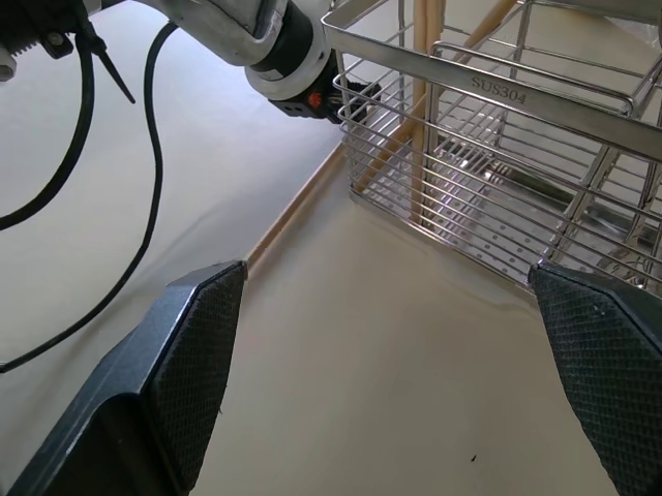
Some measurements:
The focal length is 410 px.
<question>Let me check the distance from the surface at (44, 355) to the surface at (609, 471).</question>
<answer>Just about 30.3 cm.</answer>
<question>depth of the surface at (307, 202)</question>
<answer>Roughly 32.4 cm from the viewpoint.</answer>
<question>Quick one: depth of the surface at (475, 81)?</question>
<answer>That's 15.4 cm.</answer>
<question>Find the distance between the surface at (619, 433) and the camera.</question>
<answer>6.7 cm.</answer>
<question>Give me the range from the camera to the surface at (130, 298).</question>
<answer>Maybe 28.3 cm.</answer>
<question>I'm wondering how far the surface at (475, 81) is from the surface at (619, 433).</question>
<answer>~12.9 cm</answer>
